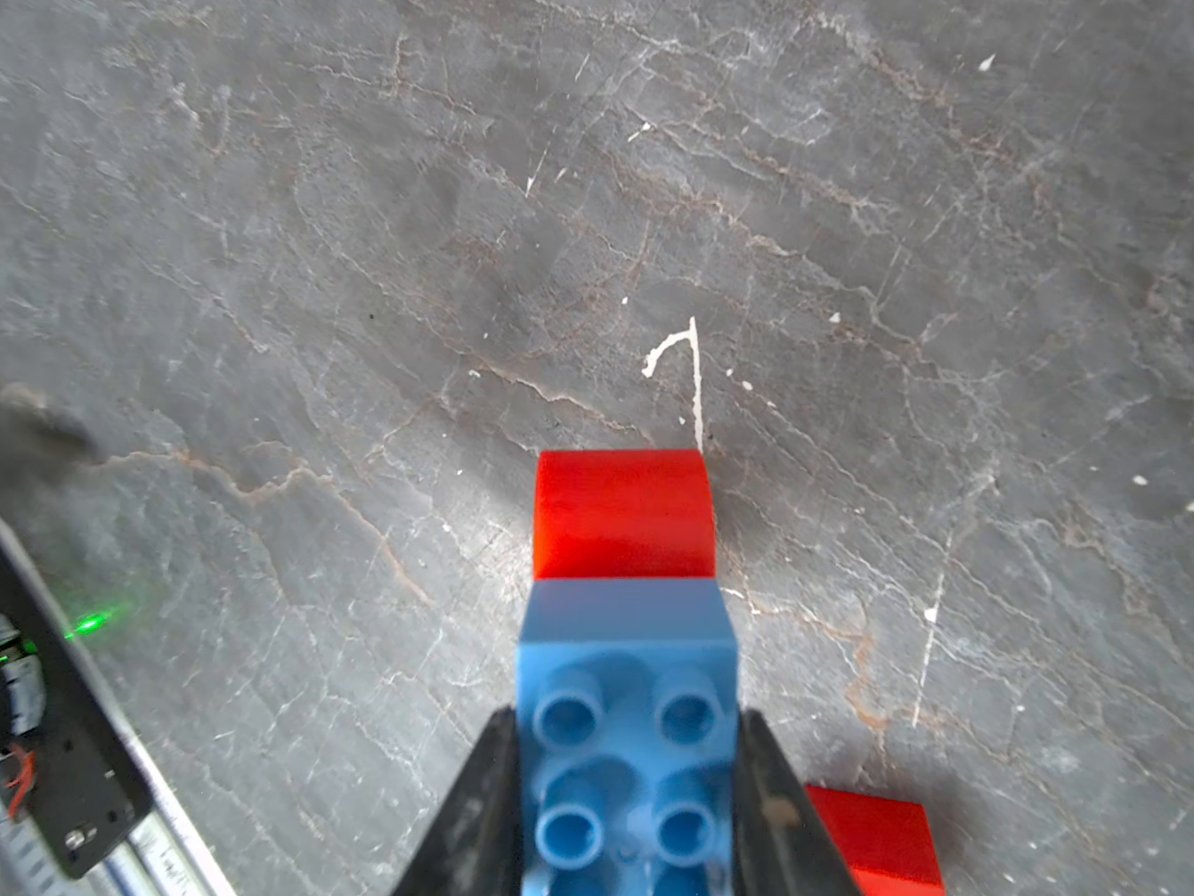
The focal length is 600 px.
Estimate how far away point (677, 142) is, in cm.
19.7
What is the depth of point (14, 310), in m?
0.292
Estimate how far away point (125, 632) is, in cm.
29.0
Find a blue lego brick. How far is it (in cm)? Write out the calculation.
Position in the image: (629, 650)
Edges: (521, 754), (734, 754)
Size in the image = 734 - 521 = 213 px
Real size ~ 2.9 cm
Depth = focal length * real size / size in the image = 600 * 2.9 / 213 = 8.2 cm
